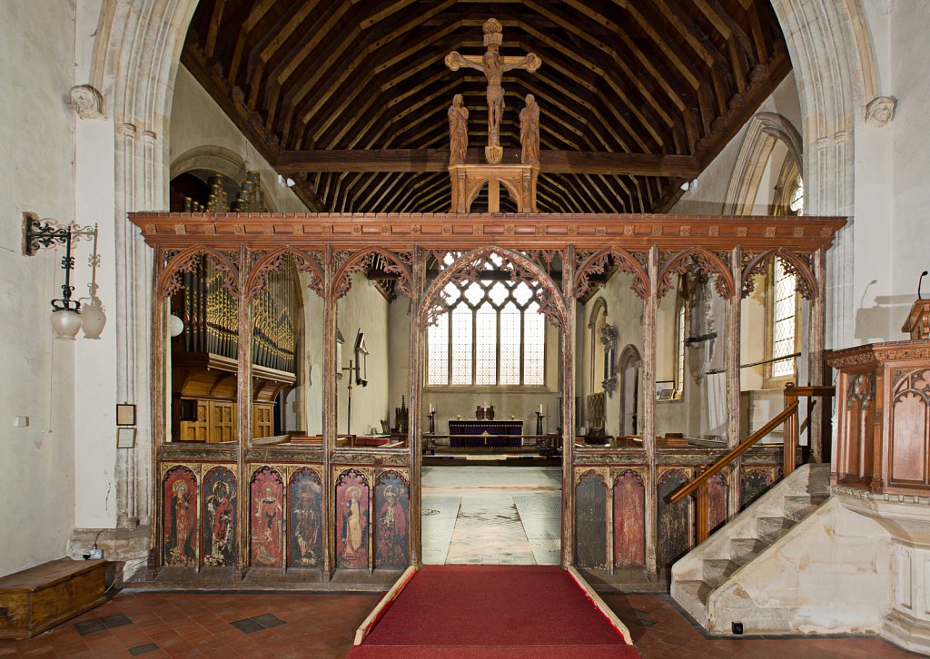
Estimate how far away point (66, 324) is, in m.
4.812
